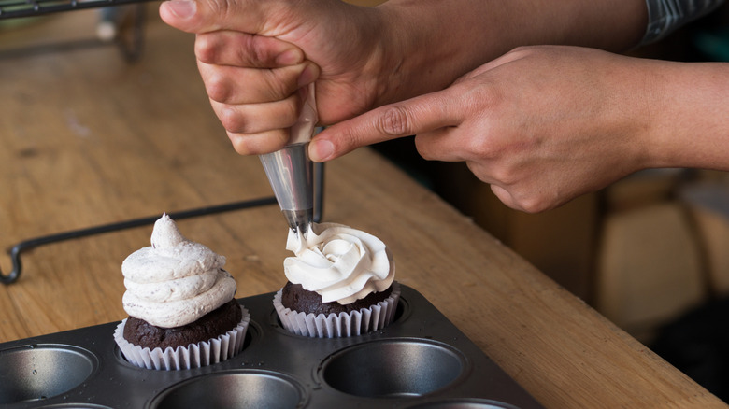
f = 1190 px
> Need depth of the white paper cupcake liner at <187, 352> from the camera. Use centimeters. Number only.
58.2
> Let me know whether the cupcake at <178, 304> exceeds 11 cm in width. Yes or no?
no
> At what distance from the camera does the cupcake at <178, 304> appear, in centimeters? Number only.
58.7
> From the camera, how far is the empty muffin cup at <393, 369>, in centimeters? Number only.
59.6
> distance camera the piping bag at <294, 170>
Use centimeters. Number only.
63.8
